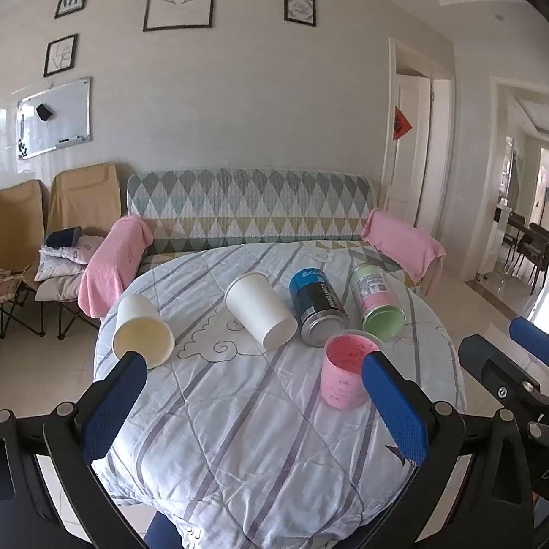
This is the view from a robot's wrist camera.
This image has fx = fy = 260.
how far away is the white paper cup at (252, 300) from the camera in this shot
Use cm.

The depth is 31.8 cm.

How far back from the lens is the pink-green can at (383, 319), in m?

It's about 0.308 m away.

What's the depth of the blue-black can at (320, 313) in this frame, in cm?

Roughly 29.9 cm from the viewpoint.

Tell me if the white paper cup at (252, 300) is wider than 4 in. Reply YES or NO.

NO.

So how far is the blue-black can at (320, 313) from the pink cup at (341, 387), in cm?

They're about 10.2 cm apart.

